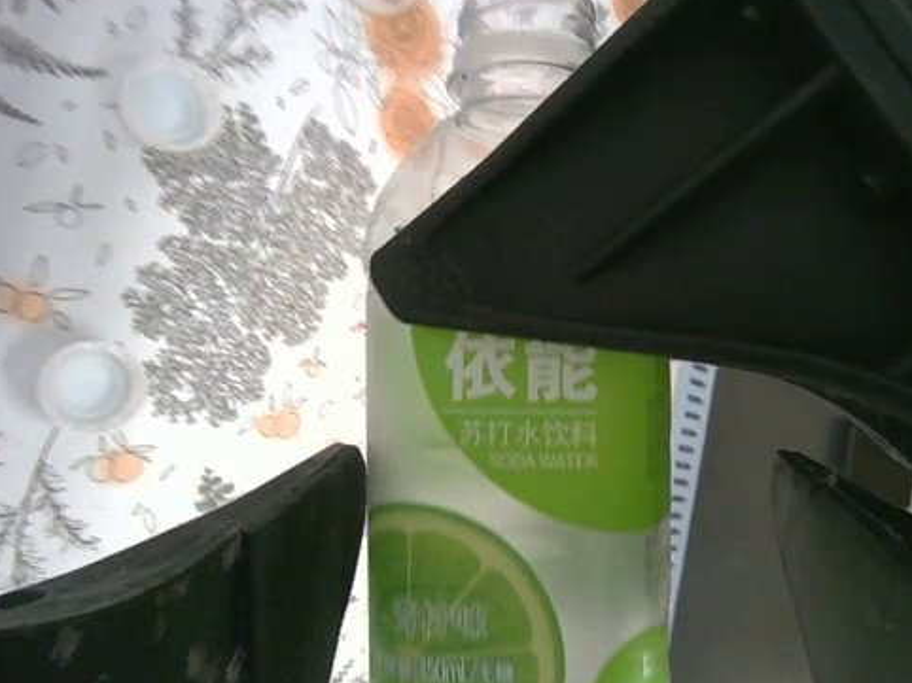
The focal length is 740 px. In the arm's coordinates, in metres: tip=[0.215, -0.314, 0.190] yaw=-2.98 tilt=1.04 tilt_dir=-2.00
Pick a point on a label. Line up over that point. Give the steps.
Label: pixel (519, 453)
Spot straight below the gripper: (566, 463)
Error right in the picture ~ -0.021 m
Error up in the picture ~ 0.007 m
Picture right, in the arm's axes = (cos(yaw), sin(yaw)) = (cos(-2.98), sin(-2.98)) = (-0.987, -0.161)
Picture up, in the arm's axes = (-sin(yaw), cos(yaw)) = (0.161, -0.987)
Move = error right * picture right + error up * picture up = -0.021 * (-0.987, -0.161) + 0.007 * (0.161, -0.987) = (0.022, -0.004) m
Goal = tip + move = (0.215, -0.314) + (0.022, -0.004) = (0.237, -0.318) m
Distance to move = sqrt(0.022**2 + (-0.004)**2) = 0.022 m
Already lined up (within 0.02 m)? 0.022 >= 0.02, so no
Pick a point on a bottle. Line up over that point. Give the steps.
Bottle: pixel (519, 540)
Spot straight below the gripper: (566, 463)
Error right in the picture ~ -0.022 m
Error up in the picture ~ -0.009 m
Picture right, in the arm's axes = (cos(yaw), sin(yaw)) = (cos(-2.98), sin(-2.98)) = (-0.987, -0.161)
Picture up, in the arm's axes = (-sin(yaw), cos(yaw)) = (0.161, -0.987)
Move = error right * picture right + error up * picture up = -0.022 * (-0.987, -0.161) + (-0.009) * (0.161, -0.987) = (0.020, 0.012) m
Goal = tip + move = (0.215, -0.314) + (0.020, 0.012) = (0.235, -0.302) m
Distance to move = sqrt(0.020**2 + 0.012**2) = 0.023 m
Already lined up (within 0.02 m)? 0.023 >= 0.02, so no
